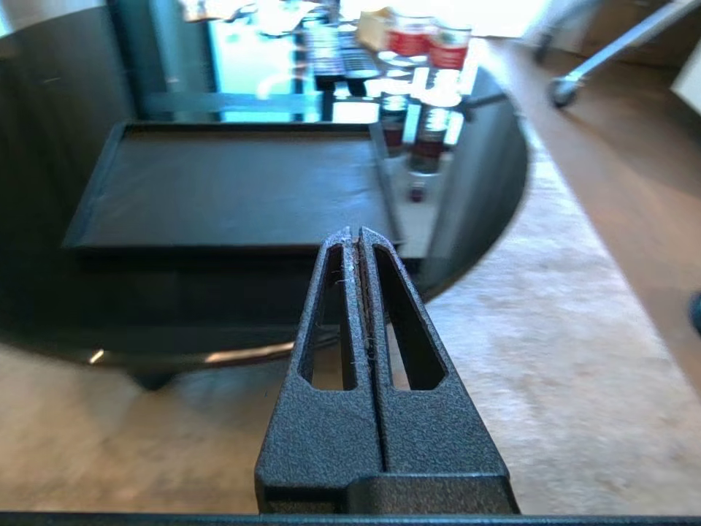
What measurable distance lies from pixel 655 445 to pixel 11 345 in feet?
3.283

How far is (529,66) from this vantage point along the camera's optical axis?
6.453 ft

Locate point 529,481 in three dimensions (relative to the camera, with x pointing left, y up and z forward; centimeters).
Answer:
(-29.6, -36.5, 80.8)

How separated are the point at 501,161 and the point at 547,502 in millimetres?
552

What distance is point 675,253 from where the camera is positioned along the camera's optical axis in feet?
4.135

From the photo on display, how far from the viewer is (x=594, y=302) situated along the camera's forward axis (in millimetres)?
1101

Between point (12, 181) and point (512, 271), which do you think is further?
point (512, 271)

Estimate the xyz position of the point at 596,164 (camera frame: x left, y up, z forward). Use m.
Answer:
(-0.751, 0.302, 1.517)

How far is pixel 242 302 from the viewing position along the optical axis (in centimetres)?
46.8

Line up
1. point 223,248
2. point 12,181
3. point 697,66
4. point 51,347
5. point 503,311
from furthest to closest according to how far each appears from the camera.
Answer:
point 697,66 > point 503,311 > point 12,181 > point 223,248 > point 51,347

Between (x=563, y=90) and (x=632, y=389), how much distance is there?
116.5 centimetres

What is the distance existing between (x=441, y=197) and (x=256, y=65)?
0.440m

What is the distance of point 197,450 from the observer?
0.783 m

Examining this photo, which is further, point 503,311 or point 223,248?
point 503,311

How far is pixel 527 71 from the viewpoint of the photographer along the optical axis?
6.375ft

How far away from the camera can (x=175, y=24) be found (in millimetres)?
919

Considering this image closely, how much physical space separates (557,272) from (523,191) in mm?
603

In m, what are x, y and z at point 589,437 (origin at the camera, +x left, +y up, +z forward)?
(-0.425, -0.313, 0.872)

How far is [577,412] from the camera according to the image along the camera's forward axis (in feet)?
2.975

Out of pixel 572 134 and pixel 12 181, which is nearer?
pixel 12 181

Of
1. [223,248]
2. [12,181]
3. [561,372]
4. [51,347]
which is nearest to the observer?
[51,347]

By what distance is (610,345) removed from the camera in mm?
1020

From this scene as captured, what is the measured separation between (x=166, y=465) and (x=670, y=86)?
2188 mm
